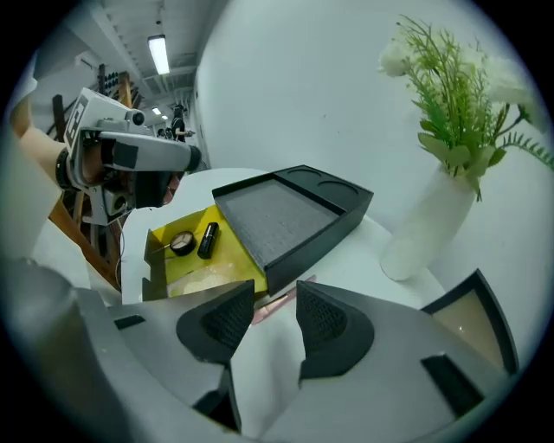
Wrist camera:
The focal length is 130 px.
(1) closer to camera: the point at (272, 246) or the point at (298, 225)?
Solution: point at (272, 246)
(2) closer to camera: the point at (356, 133) or the point at (175, 263)?
Solution: point at (175, 263)
(3) closer to camera: the point at (312, 306) or the point at (261, 218)?
Solution: point at (312, 306)
(4) What is the distance between the point at (261, 218) and the point at (356, 133), measured point to point? Report lengths in centimeters. A rough figure will do. Number only.
Solution: 30
(5) If I'm looking through this camera, how far away is the point at (196, 152)? Report lengths in centimeters. A rough figure will do. Number only.
Solution: 10
